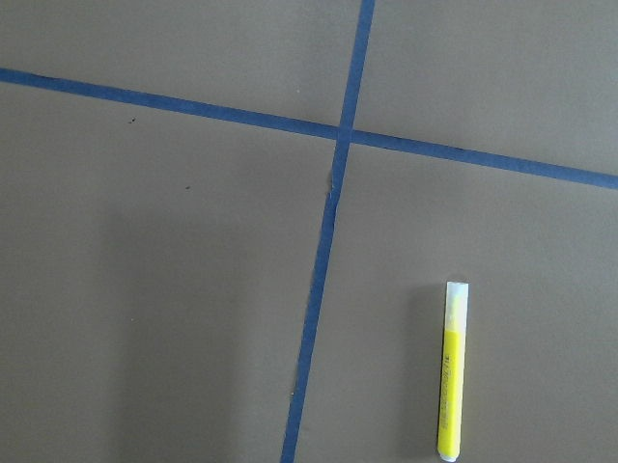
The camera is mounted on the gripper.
Question: Tell me how far into the scene pixel (224, 220) sits, measured from the camera. In cm, please.
Answer: Roughly 33.9 cm from the viewpoint.

Question: How far away does pixel (352, 395) sit from the point where this was shot? In cm, please.
Answer: The depth is 34.0 cm.

Question: What's the distance from my viewpoint to pixel (83, 378)? In cm, please.
Answer: 33.6 cm from the camera.

Question: what is distance of pixel (554, 229) to the camera
In cm, please.
Answer: I'd say 34.5 cm.

Question: Can you tell how far pixel (479, 98) is from the camera? In cm, please.
Answer: Looks like 34.4 cm.

Question: what's the real distance pixel (224, 220) to pixel (432, 149)
In cm, please.
Answer: My estimate is 16.8 cm.

Question: Depth reading at pixel (432, 149)? In cm, please.
Answer: Approximately 34.2 cm.

